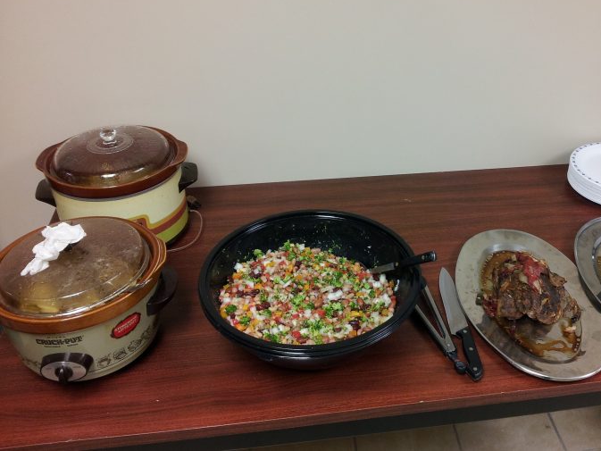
Is the roasted meat at column 524, row 289's width under 0.84 feet? Reply YES or NO.
Answer: YES
check: width of the carving knife < 0.06 feet? Reply YES or NO.
Answer: NO
Do you think the roasted meat at column 524, row 289 or the glass slow cooker lid at column 112, row 156 is bigger in real life? Tell me briefly.
Answer: Larger one: the glass slow cooker lid.
